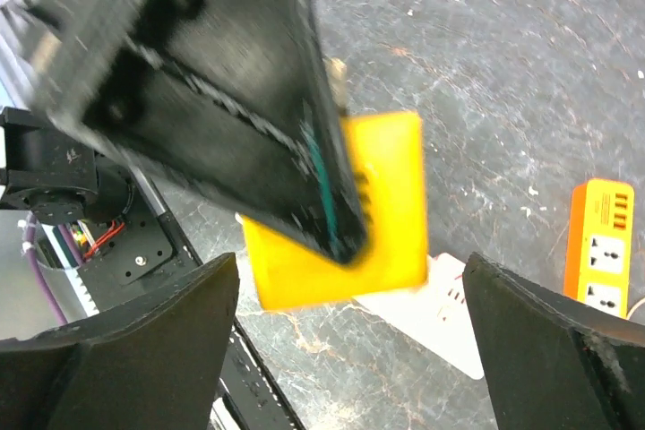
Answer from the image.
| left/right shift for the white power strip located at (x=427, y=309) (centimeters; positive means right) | 6.3 |
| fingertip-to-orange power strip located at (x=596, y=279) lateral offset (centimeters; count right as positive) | 24.4 |
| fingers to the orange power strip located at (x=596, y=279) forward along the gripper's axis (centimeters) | 11.3 |
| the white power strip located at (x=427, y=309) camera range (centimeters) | 32.8 |
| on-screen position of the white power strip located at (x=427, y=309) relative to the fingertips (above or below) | below |
